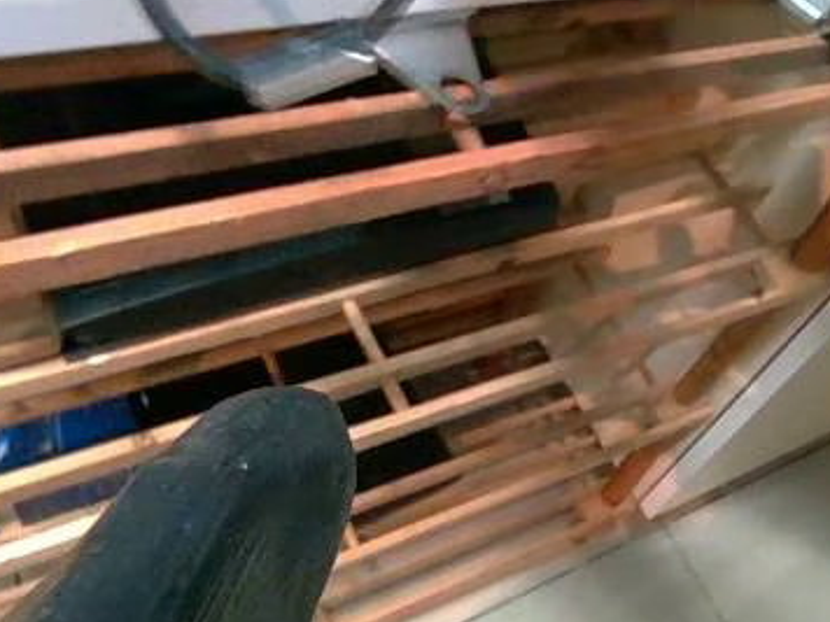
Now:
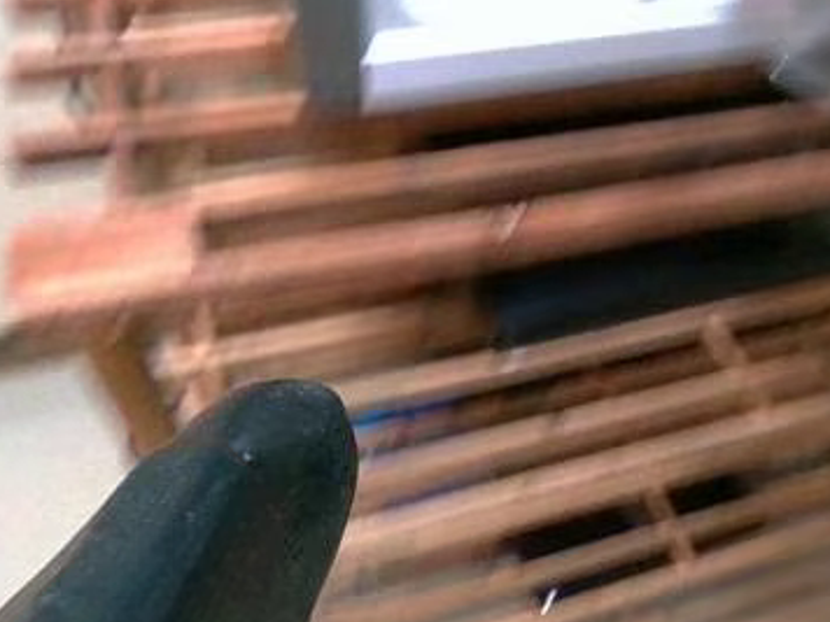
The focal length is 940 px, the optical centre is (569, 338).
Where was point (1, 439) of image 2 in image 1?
out of view
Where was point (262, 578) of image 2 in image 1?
on the gripper
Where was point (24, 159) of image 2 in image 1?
out of view
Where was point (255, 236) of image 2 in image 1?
out of view
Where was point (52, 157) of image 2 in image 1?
out of view
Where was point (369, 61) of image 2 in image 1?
out of view
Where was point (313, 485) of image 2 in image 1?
on the gripper
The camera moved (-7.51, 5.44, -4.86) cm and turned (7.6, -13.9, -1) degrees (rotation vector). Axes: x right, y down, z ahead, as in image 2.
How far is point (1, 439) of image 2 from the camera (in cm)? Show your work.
In image 1: out of view, so can't triangulate
Estimated depth ≈ 85.2 cm
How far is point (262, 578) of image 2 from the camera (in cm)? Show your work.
In image 1: it moves with the camera, so can't triangulate
Estimated depth ≈ 7.7 cm
